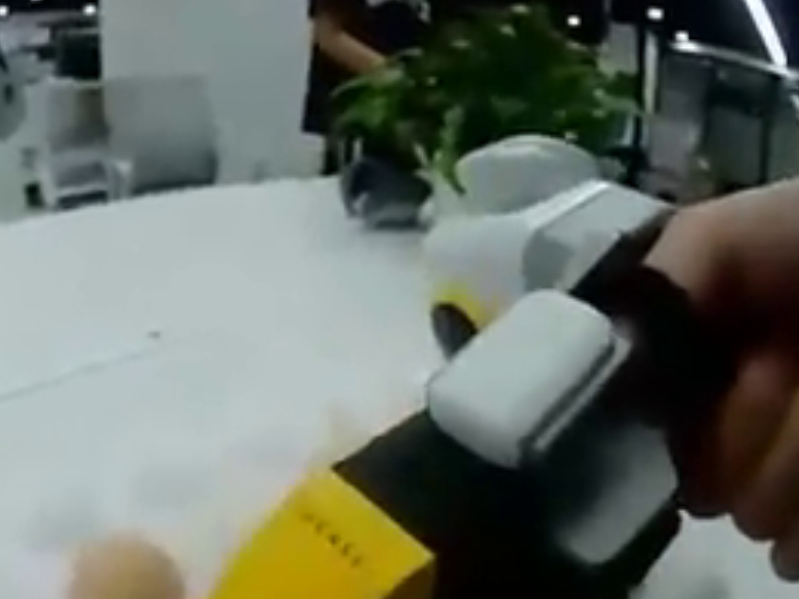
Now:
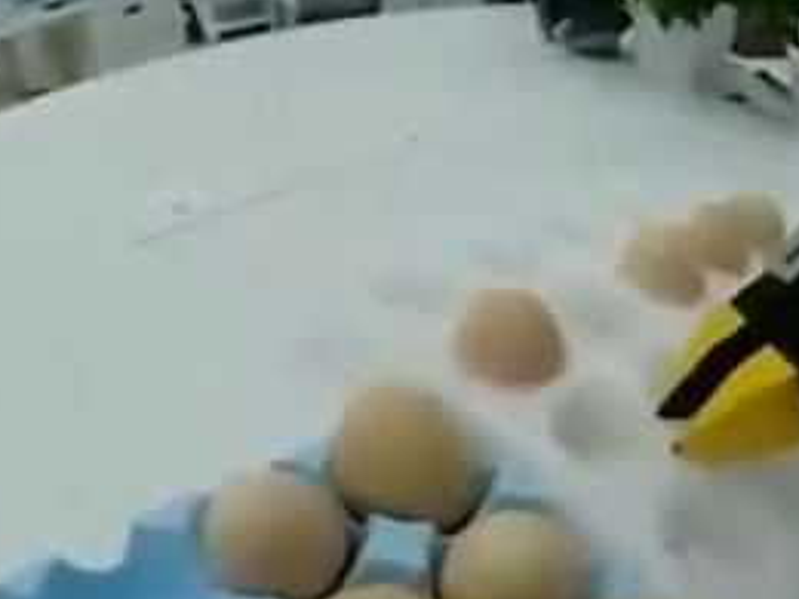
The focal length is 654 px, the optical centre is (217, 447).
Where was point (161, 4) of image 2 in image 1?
[5, 164]
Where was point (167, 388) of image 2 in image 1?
out of view
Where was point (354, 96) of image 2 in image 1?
[124, 285]
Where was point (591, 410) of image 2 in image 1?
out of view
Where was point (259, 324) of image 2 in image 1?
out of view
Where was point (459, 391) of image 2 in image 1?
out of view
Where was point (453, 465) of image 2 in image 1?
out of view
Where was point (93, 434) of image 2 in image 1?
out of view
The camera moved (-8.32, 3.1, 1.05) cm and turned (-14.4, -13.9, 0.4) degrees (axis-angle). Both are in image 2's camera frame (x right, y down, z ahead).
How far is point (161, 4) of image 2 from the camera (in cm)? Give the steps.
Same point in image 1: (5, 164)
Lens distortion: too large to triangulate
Estimated depth ≈ 227.0 cm
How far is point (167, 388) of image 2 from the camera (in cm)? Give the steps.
Same point in image 1: out of view, so can't triangulate
Estimated depth ≈ 29.5 cm
